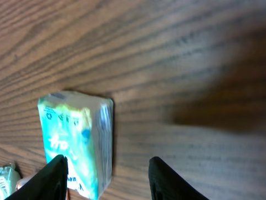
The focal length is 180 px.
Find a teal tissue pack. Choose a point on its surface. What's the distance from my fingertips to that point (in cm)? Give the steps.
Where the fingertips would meet: at (112, 165), depth ~ 9.5 cm
Teal tissue pack: at (75, 141), depth ~ 12.0 cm
Ahead = object depth - fingertip depth = 12.0 - 9.5 = 2.5 cm
Right of the fingertips ~ -2.4 cm
Down from the fingertips ~ -0.6 cm
Distance = sqrt(ahead**2 + right**2 + down**2) = sqrt(2.5**2 + (-2.4)**2 + (-0.6)**2) = 3.5 cm
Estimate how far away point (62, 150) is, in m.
0.128
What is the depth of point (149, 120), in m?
0.120
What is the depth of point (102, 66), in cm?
12.5
